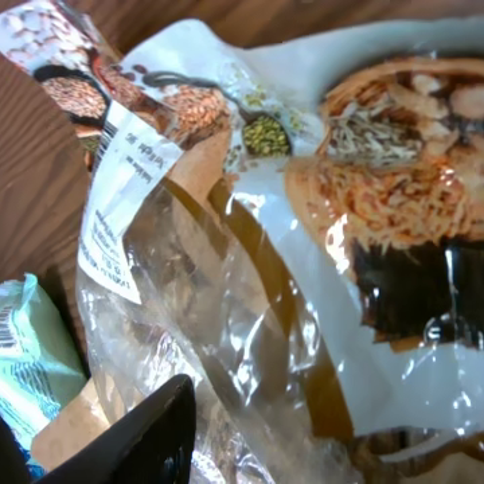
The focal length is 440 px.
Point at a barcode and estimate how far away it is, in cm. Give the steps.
Location: (3, 331)
Edge pixels: (0, 309), (7, 347)
Span in pixels = sqrt((7 - 0)^2 + (347 - 309)^2) = 39 px
True span ≈ 2.1 cm
Distance = focal length * true span / span in pixels = 440 * 2.1 / 39 = 23.7 cm
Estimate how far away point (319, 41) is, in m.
0.086
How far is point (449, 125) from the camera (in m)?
0.068
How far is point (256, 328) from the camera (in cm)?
9.0
